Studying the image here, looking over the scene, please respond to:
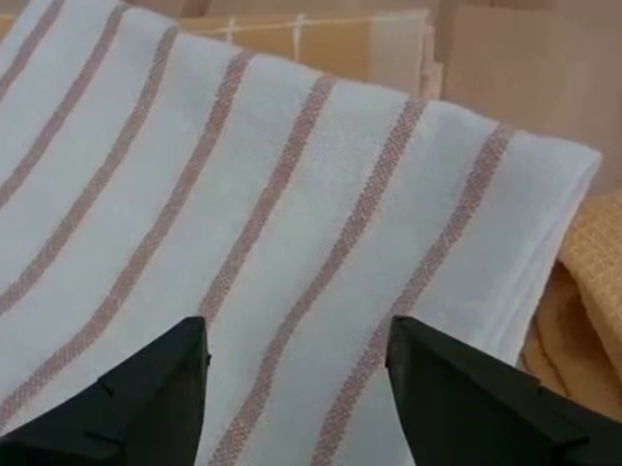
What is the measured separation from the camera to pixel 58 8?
224 mm

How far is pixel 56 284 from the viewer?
182 millimetres

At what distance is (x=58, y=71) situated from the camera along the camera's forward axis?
21.4cm

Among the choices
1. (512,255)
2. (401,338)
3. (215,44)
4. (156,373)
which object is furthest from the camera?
(215,44)

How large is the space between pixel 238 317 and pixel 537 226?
9.9 centimetres

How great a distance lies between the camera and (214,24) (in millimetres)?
222

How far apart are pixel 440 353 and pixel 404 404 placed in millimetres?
16

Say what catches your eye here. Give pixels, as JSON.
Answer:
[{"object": "yellow checked cloth", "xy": [359, 34]}]

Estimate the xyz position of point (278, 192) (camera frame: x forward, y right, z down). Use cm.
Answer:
(19.6, -1.3, -1.5)

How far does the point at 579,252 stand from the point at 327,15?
137mm

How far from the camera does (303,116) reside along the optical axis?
0.198 meters

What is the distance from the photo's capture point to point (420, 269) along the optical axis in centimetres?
17.2

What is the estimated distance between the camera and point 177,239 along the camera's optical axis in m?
0.194

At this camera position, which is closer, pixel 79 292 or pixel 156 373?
pixel 156 373

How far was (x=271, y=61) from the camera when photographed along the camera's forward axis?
20.4 cm

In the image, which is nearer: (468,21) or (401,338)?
(401,338)

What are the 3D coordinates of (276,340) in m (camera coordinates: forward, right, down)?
(0.176, -0.012, 0.037)

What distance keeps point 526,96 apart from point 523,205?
0.293 feet
